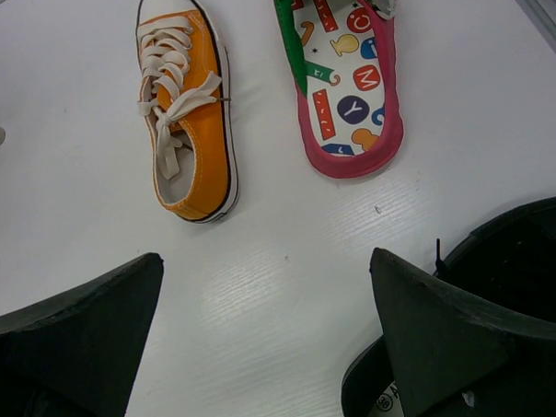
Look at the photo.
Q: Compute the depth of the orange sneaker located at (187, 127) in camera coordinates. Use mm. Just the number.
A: 309
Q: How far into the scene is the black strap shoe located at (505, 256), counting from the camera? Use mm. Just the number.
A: 259
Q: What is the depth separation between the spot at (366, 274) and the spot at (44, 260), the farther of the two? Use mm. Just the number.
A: 77
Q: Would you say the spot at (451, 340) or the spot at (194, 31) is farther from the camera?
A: spot at (194, 31)
